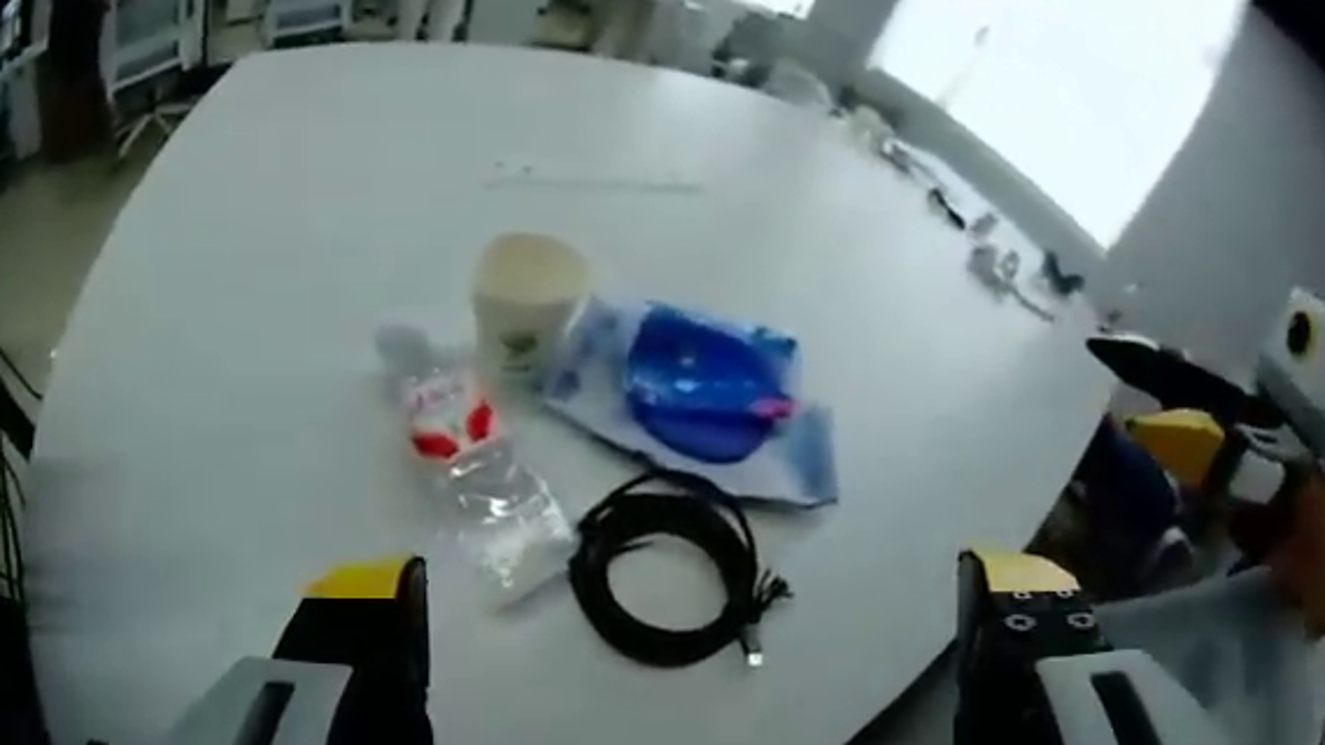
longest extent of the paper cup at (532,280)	9.5 centimetres
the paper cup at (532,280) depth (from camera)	30.1 centimetres
